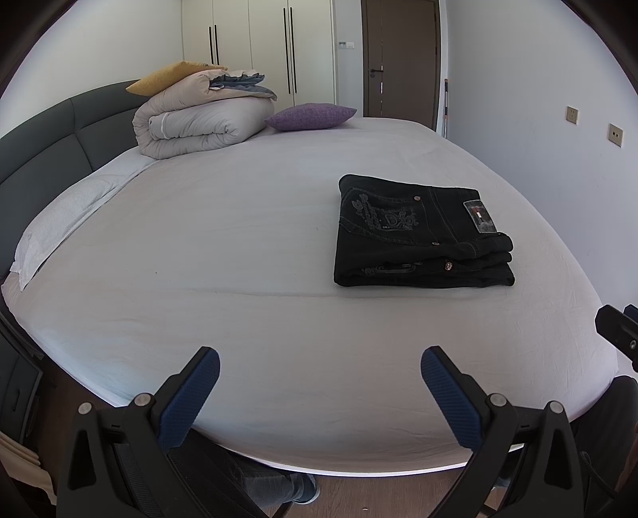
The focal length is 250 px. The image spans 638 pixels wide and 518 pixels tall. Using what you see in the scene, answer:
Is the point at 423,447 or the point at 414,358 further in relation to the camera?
the point at 414,358

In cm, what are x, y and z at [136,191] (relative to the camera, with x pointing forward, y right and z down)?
(65.1, -65.2, -31.0)

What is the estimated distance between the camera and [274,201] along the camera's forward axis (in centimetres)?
45.6

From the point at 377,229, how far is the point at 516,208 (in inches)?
16.60

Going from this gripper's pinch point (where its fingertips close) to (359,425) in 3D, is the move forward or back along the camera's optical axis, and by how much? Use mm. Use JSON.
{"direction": "forward", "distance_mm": 40}

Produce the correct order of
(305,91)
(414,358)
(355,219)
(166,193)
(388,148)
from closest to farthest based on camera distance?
(414,358)
(355,219)
(166,193)
(388,148)
(305,91)

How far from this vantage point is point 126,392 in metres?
0.18

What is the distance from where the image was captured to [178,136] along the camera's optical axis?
91.2cm

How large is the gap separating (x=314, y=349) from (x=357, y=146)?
2.439ft

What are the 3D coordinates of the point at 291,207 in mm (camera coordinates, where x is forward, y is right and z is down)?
(435, -53, -132)

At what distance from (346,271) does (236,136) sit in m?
0.97

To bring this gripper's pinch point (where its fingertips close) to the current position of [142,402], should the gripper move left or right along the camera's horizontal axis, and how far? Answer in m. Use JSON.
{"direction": "left", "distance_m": 0.063}

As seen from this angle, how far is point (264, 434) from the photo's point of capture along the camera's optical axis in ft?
0.55

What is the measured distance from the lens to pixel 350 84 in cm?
226.0

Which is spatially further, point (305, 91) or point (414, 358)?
point (305, 91)

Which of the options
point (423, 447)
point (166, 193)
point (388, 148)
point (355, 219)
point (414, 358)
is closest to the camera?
point (423, 447)

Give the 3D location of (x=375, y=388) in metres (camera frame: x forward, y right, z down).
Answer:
(0.194, 0.047, 0.095)

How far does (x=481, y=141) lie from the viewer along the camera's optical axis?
1.73 meters

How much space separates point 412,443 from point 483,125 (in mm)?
2645

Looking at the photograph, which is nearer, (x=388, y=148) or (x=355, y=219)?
(x=355, y=219)

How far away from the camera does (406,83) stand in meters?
2.16

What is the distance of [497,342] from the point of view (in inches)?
8.34

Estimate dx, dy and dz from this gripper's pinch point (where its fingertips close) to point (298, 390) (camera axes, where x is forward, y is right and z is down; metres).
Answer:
(0.066, -0.019, 0.062)

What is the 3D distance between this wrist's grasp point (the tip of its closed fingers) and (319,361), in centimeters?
9.5

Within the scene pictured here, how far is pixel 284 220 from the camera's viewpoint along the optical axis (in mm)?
400

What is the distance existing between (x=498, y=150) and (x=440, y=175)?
1.80 meters

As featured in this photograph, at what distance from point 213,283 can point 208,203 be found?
27.6 cm
